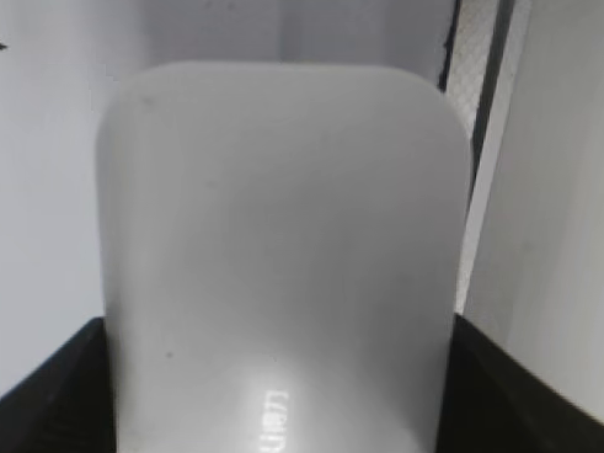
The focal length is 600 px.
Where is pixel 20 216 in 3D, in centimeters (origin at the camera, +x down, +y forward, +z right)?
(-0.3, 19.3, -9.1)

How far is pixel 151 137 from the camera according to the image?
9.7cm

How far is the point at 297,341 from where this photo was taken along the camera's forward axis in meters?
0.106

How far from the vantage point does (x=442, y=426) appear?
0.110 meters

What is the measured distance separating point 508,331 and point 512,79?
93mm

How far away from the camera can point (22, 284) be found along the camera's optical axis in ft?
0.670

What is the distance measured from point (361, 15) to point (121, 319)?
108 mm

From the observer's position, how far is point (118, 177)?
0.327 feet

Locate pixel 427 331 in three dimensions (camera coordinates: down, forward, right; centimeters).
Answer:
(1.9, 10.8, 2.2)

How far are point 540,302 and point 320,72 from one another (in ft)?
0.506

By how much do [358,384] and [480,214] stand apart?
0.108 m

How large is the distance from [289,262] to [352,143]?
0.074 feet

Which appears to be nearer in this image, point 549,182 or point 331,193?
point 331,193

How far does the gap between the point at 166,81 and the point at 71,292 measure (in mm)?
133

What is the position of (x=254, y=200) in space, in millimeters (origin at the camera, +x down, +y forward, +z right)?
(-4, 100, -8)

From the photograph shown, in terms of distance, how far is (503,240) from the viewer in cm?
20.5

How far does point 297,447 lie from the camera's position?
0.112 metres

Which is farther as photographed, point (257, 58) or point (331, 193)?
point (257, 58)

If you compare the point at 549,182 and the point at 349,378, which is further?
the point at 549,182

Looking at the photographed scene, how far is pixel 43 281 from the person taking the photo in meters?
0.204

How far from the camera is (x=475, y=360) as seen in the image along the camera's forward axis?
98mm
